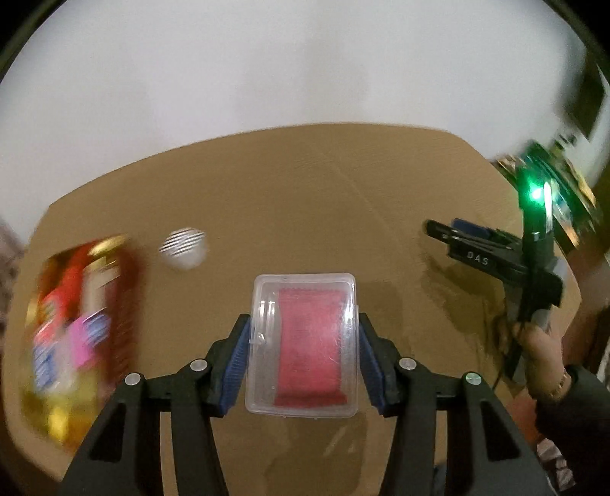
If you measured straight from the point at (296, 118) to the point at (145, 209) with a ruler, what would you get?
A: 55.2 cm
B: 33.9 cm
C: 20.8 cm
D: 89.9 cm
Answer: B: 33.9 cm
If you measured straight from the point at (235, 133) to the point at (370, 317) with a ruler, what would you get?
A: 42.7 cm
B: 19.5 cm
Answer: A: 42.7 cm
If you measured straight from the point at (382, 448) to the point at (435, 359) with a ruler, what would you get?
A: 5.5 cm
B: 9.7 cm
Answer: B: 9.7 cm
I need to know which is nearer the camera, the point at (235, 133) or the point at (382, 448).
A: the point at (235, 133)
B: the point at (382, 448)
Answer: B: the point at (382, 448)
